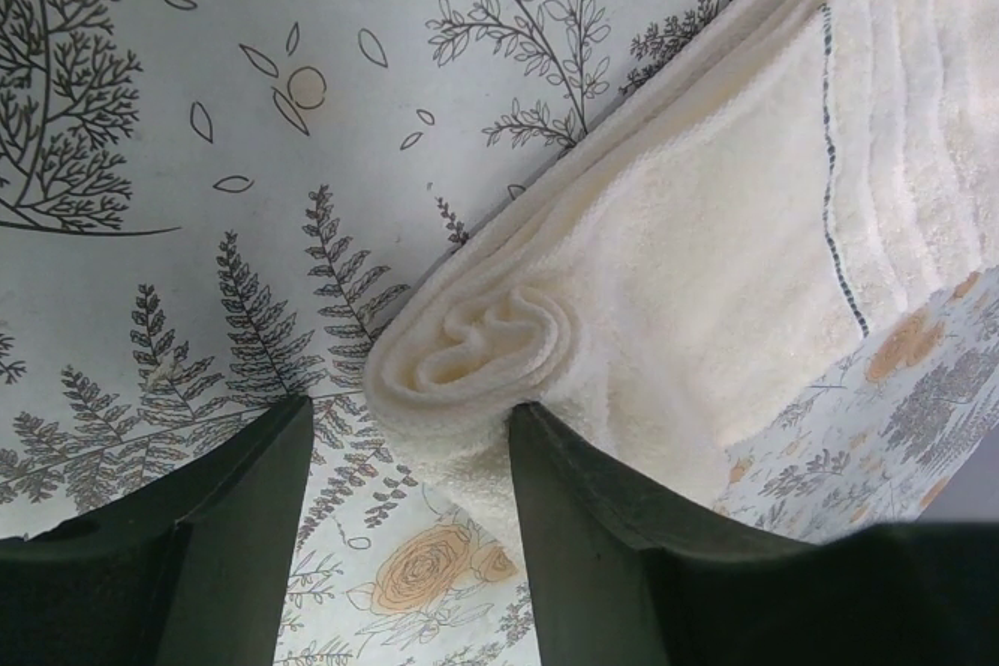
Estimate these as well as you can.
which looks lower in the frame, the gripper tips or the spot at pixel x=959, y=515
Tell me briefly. The spot at pixel x=959, y=515 is lower in the frame.
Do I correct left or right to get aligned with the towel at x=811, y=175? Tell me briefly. It's right for the towel at x=811, y=175.
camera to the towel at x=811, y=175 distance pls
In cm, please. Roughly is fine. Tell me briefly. Close to 18 centimetres.
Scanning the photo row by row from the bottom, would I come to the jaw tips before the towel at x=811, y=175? Yes.
